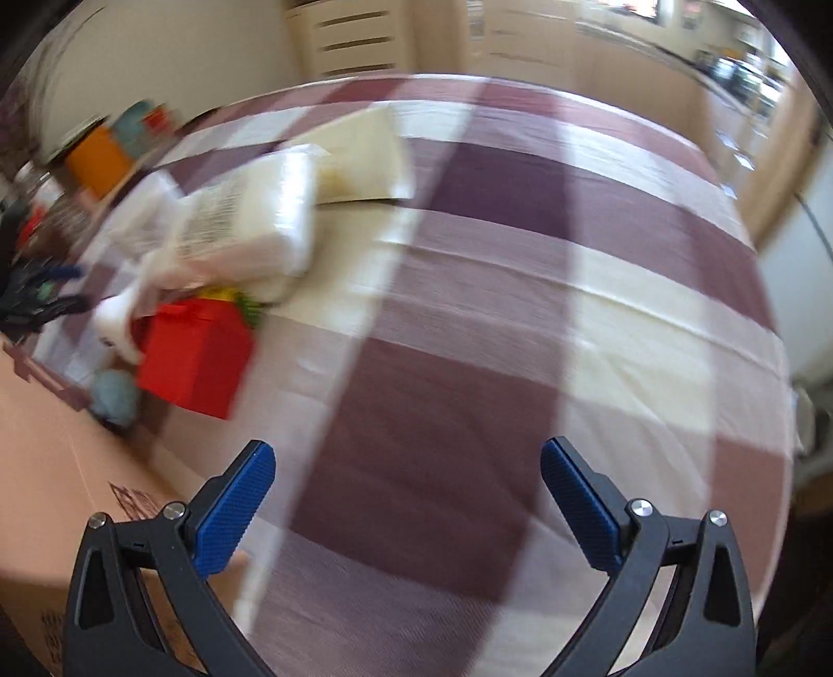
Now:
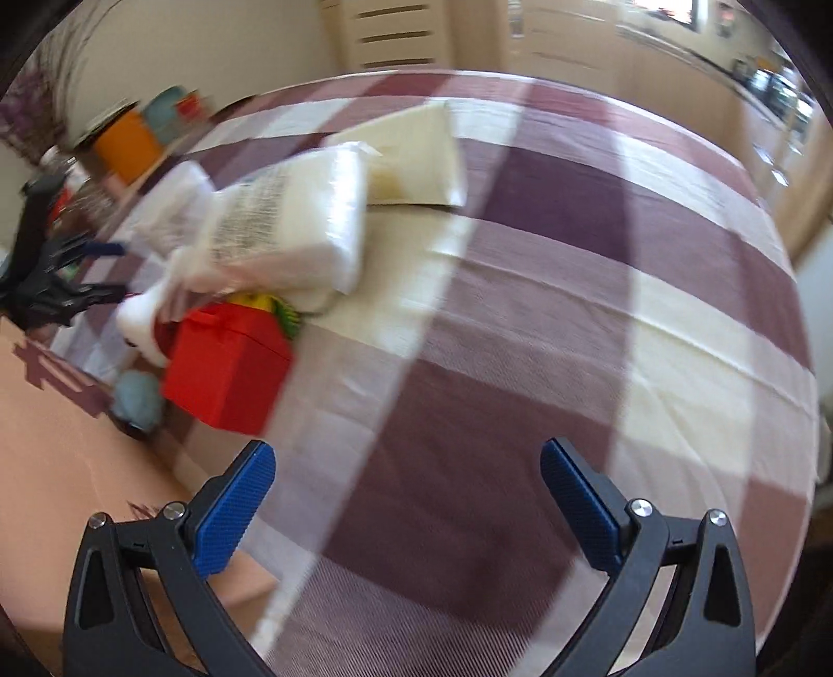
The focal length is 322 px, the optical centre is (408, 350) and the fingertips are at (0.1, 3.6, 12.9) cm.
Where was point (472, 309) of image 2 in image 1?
[417, 289]
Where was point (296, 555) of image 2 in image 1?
[265, 532]
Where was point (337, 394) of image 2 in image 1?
[294, 374]
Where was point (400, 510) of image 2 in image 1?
[358, 479]
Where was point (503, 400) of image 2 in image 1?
[449, 369]
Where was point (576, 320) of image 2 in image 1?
[518, 293]
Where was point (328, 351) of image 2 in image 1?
[286, 336]
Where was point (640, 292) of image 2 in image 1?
[583, 266]
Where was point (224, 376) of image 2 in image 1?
[191, 359]
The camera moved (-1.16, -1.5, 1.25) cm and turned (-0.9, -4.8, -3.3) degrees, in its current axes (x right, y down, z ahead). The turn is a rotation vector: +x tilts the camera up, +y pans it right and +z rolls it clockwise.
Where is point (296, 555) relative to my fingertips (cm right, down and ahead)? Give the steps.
Match in image 1: (265, 532)
Lens distortion: too large to triangulate
Depth by eye: about 12.8 cm
Right of the camera: about -5.5 cm
Down from the camera: about 10.1 cm
Offset = (right, down, depth) - fingertips = (-5.5, 10.1, 12.8) - (0.1, 3.6, 12.9) = (-5.6, 6.5, -0.1) cm
If I closed now, would that point be between the fingertips? no
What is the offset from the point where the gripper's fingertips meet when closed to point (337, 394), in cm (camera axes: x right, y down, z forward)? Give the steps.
Match in image 1: (294, 374)
Lens distortion: small
Without the rotation = (294, 374) rotated by (0.9, 4.8, 3.3) degrees = (323, 363)
Shift in y = 363 - 394 = -31 px
Pixels from centre = 363 - 350 = 13 px
Depth = (focal length * move down - pixels from centre * move ahead) / shift = (322 * (-1.5) - 13 * 1.25) / (-31) = (-483 - 16.25) / (-31) = -499.25 / (-31) = 16.1 cm
Right of the camera: about -3.7 cm
Down from the camera: about 2.3 cm
Offset = (right, down, depth) - fingertips = (-3.7, 2.3, 16.1) - (0.1, 3.6, 12.9) = (-3.8, -1.3, 3.2) cm
If I closed now, would that point be between the fingertips? no
